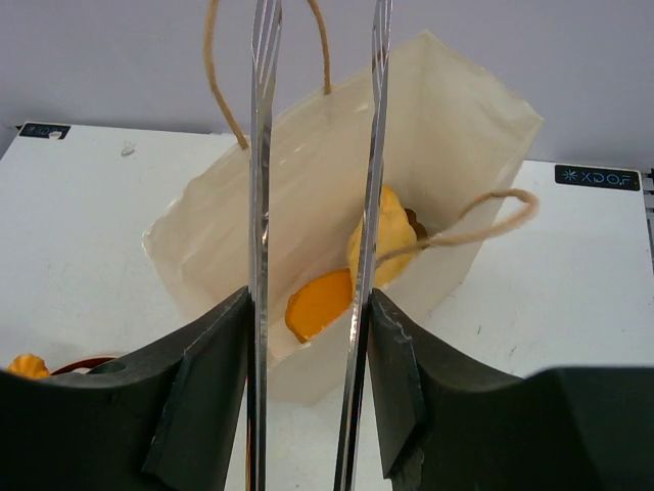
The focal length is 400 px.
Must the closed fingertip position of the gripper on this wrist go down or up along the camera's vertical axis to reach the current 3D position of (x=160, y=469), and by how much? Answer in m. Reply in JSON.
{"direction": "down", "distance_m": 0.022}

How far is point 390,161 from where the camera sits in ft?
1.366

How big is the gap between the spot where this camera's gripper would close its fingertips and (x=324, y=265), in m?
0.349

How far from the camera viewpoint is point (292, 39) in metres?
0.520

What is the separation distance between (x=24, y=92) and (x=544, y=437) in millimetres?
956

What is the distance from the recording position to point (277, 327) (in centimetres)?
51.1

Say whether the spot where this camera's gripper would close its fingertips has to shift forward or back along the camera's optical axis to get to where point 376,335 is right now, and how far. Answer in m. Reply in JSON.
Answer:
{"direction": "back", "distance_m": 0.032}

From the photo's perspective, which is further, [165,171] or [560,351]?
[165,171]

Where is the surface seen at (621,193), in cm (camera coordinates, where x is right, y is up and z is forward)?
(41.9, 8.2, 56.3)

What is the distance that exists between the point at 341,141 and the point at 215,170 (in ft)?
0.406

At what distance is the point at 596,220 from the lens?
1.808ft

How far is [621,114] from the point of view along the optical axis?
0.515 metres

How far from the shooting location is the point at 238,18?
1.661 ft

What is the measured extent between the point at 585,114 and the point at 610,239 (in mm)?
172

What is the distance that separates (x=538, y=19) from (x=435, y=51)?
0.708 feet

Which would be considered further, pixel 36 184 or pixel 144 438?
pixel 36 184

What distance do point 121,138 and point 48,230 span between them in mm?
210

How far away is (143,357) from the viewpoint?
3.27 inches

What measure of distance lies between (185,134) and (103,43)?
18.4 centimetres

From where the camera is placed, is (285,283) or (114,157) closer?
(285,283)

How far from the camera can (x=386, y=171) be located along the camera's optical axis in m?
0.429

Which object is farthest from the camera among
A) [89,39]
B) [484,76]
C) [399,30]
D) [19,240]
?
[19,240]

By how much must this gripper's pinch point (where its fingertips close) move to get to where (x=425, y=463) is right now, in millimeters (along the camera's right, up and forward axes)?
(23, -20, -81)

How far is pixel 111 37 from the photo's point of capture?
1.877 ft

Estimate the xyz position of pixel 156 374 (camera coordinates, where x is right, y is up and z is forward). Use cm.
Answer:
(-2.9, -2.1, 6.8)

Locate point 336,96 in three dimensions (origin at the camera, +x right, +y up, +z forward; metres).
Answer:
(0.007, 0.119, 0.307)

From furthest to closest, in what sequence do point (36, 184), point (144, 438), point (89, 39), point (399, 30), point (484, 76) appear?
point (36, 184) > point (89, 39) > point (399, 30) > point (484, 76) > point (144, 438)
